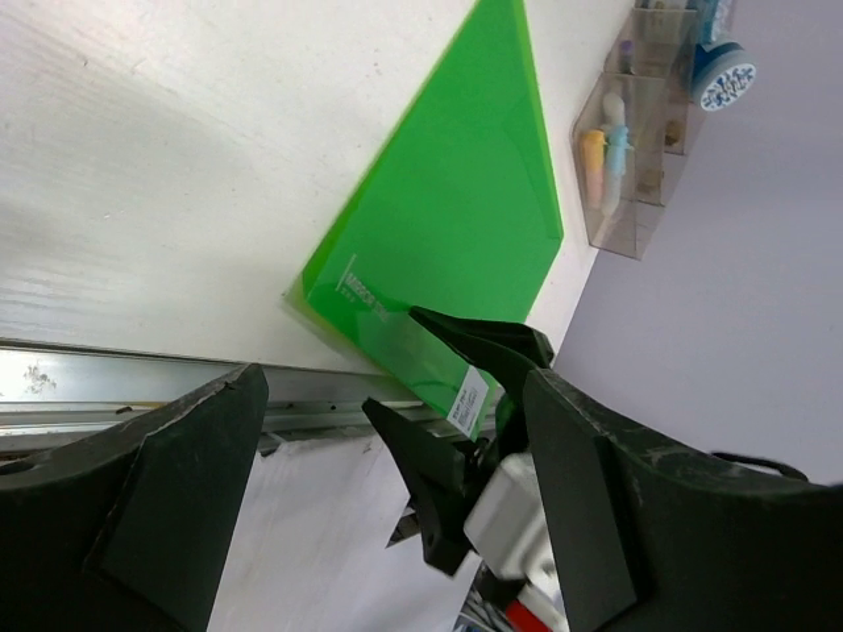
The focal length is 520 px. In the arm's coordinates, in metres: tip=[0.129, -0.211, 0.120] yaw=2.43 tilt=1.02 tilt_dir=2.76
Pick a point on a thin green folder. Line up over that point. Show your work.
Thin green folder: pixel (449, 229)
Spot straight below the gripper: (167, 277)
Error right in the picture ≈ 0.195 m
Error up in the picture ≈ -0.052 m, after correcting for the viewing angle (in raw pixels, the point is above the landing spot)
Picture right, in the arm's axes = (cos(yaw), sin(yaw)) = (cos(2.43), sin(2.43)) = (-0.757, 0.653)
Picture up, in the arm's axes = (-sin(yaw), cos(yaw)) = (-0.653, -0.757)
Move = error right * picture right + error up * picture up = 0.195 * (-0.757, 0.653) + (-0.052) * (-0.653, -0.757) = (-0.114, 0.167) m
Goal = tip + move = (0.129, -0.211) + (-0.114, 0.167) = (0.015, -0.044) m
Length of the move = sqrt((-0.114)^2 + 0.167^2) = 0.202 m
Lined up before the move (within 0.02 m)? 0.202 >= 0.02, so no
